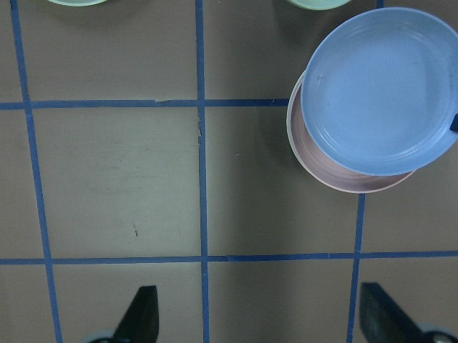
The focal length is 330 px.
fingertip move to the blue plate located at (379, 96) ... Right by 0.178 meters / up by 0.126 meters / forward by 0.287 meters
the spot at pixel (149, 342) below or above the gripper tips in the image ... Below
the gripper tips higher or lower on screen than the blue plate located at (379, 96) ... Lower
